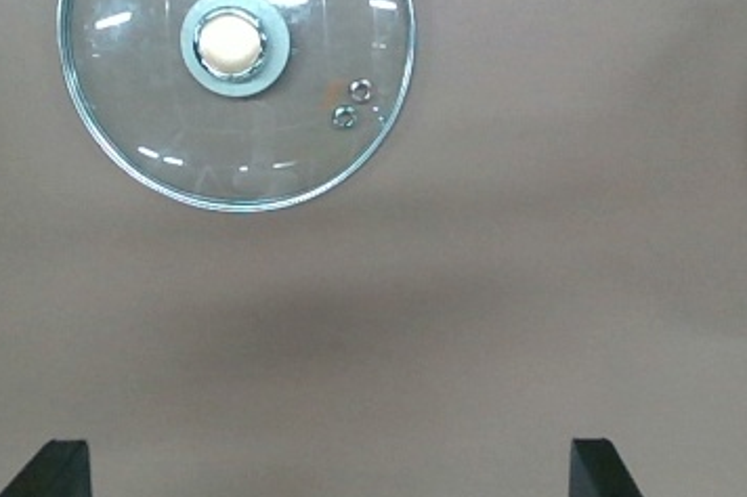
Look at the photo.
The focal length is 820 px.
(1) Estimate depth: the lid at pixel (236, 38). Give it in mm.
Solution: 507 mm
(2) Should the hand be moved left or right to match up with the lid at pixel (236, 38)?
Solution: left
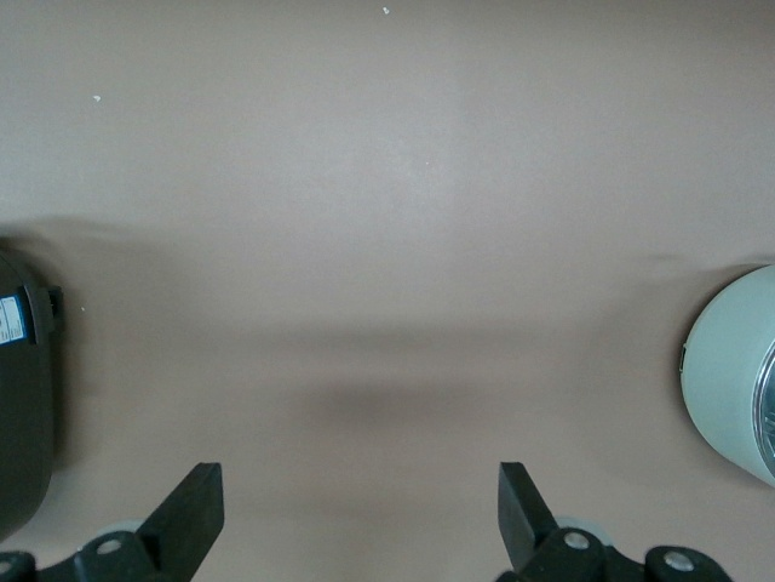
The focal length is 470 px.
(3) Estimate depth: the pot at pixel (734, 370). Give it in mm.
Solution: 453 mm
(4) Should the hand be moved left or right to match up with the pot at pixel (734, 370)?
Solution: right
